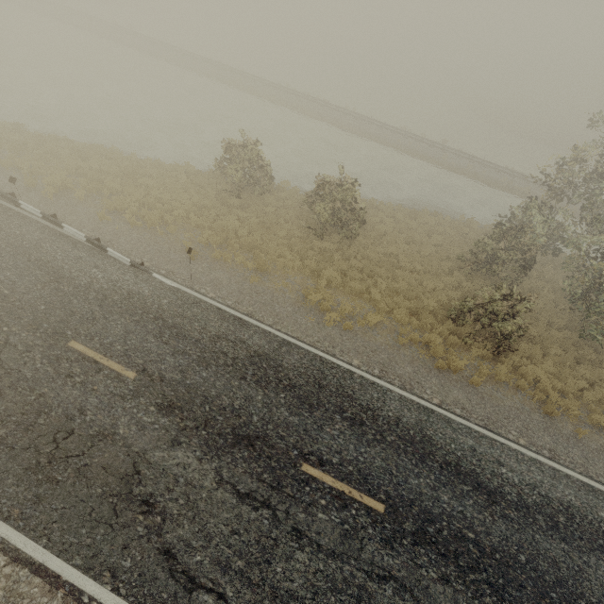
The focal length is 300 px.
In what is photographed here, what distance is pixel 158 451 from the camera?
7.29 meters

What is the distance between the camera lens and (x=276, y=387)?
913cm

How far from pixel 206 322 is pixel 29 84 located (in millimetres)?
27815

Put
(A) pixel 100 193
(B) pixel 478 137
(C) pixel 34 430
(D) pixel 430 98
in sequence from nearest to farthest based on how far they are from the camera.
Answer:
(C) pixel 34 430 → (A) pixel 100 193 → (B) pixel 478 137 → (D) pixel 430 98

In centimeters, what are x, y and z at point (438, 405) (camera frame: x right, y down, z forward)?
(461, 349, 1020)

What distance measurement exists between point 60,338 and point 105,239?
17.2ft

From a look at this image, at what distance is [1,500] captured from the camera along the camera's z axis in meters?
6.17

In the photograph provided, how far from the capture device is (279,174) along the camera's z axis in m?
21.1

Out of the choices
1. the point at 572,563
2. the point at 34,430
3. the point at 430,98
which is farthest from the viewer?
the point at 430,98

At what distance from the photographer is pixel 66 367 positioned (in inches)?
322

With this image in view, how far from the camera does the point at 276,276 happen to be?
13047 millimetres

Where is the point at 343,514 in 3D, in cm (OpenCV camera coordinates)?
(98, 507, 720)

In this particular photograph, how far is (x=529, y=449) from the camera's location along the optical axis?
31.9 feet

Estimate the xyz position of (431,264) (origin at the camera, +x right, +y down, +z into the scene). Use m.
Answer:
(6.89, -1.98, 16.03)

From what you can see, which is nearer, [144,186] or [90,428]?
[90,428]

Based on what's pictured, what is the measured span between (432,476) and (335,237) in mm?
11107

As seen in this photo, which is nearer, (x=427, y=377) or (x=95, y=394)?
(x=95, y=394)

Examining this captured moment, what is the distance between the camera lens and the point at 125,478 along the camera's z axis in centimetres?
680

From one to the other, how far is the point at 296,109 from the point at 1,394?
34.9m

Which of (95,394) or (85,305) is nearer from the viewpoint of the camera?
(95,394)

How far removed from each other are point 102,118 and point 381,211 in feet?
68.2

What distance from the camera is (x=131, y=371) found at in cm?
848
